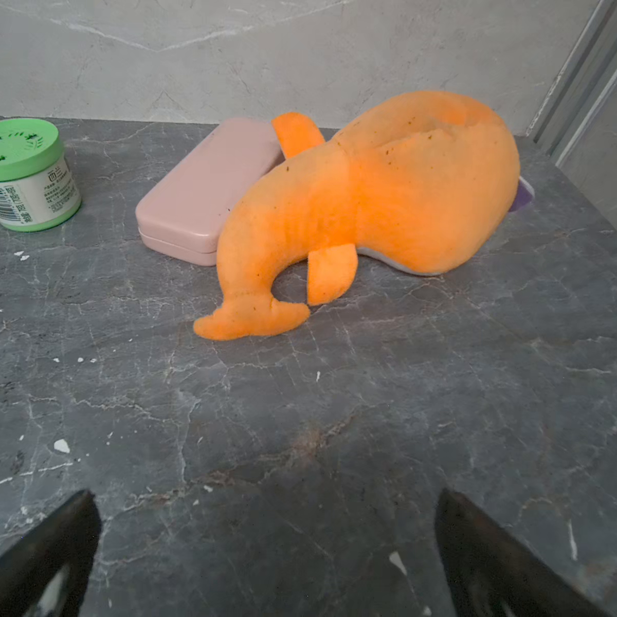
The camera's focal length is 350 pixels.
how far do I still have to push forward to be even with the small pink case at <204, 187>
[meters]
0.201 meters forward.
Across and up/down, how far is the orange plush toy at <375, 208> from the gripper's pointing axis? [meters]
Move the gripper 0.055 meters right and 0.049 meters up.
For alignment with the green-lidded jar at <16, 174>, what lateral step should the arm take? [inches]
Maybe 6.7 inches left.
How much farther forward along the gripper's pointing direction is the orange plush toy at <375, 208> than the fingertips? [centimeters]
Roughly 13.4 centimeters.
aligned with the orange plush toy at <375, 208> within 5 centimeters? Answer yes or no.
no
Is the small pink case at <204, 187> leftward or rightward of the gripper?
Should be left.
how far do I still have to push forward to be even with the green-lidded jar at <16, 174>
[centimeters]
17.5 centimeters in the pointing direction.
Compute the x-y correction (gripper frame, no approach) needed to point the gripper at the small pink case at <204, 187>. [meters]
In the end effector's frame, pointing the fingers straight at the small pink case at <204, 187> calls for a shift of 0.052 meters left and 0.049 meters up.
